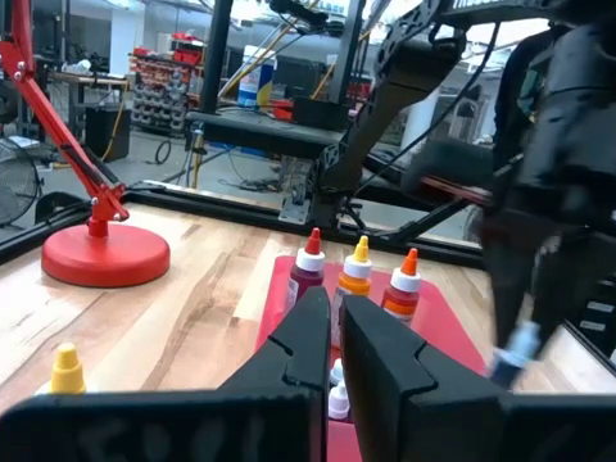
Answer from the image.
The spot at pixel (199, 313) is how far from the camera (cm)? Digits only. 48.2
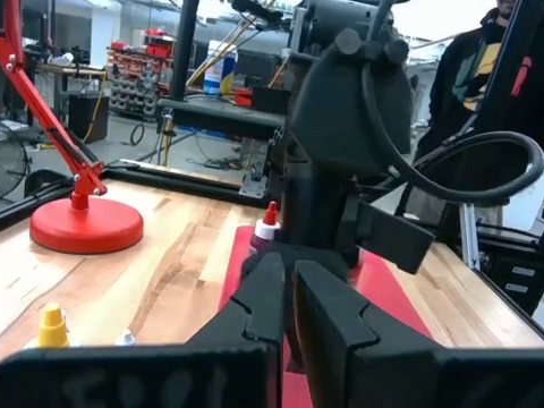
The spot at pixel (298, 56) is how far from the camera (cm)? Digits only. 24.5
